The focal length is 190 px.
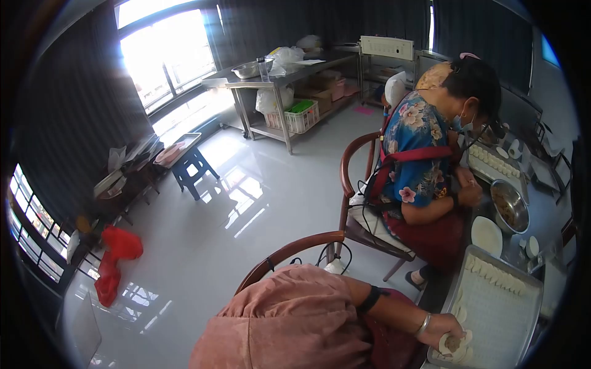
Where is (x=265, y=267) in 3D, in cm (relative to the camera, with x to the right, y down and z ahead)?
(-8.0, 21.4, 44.1)

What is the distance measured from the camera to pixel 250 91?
68.12 inches

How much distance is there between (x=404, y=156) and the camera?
1.465 ft

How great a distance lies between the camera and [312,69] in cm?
209.6

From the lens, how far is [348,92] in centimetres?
240.1

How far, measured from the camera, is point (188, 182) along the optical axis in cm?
159.6

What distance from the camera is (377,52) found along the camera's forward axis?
1701mm

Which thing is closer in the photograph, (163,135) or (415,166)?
(415,166)

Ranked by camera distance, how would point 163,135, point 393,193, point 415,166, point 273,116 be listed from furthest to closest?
point 163,135 → point 273,116 → point 393,193 → point 415,166

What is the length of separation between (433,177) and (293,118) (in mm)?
1468

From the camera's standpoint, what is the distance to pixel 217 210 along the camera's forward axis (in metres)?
1.800

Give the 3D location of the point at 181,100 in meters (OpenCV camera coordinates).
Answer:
(-1.502, -1.082, 1.970)

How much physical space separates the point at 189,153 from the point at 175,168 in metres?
0.284

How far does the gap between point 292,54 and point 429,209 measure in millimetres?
2048

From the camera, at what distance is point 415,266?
1.009 m

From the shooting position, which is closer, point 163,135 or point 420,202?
point 420,202

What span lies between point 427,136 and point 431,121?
0.146ft

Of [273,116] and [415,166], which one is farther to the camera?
[273,116]

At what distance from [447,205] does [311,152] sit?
163.6 cm

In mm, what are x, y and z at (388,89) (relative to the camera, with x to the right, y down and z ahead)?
(552, -565, 951)

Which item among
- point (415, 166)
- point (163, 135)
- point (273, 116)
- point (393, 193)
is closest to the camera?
point (415, 166)

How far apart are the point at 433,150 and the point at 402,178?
0.138m

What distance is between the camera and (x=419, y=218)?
496mm
